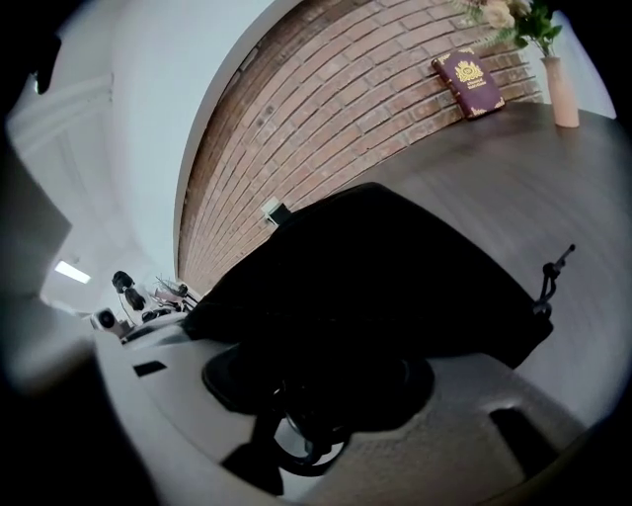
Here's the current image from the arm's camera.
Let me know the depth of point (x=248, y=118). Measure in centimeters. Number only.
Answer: 50.0
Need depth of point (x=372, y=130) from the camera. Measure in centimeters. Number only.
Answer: 43.4
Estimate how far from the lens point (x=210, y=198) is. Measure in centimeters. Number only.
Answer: 88.7
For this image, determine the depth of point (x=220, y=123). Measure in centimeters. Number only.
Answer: 52.9
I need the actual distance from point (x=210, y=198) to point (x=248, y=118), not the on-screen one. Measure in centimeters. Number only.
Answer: 62.6
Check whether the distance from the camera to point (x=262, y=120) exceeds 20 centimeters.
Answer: yes
